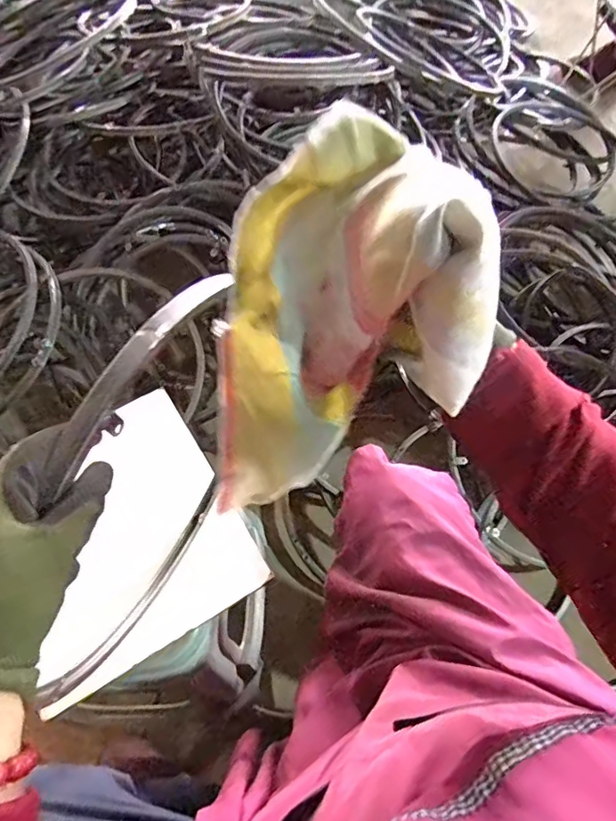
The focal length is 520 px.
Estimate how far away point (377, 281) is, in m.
0.216
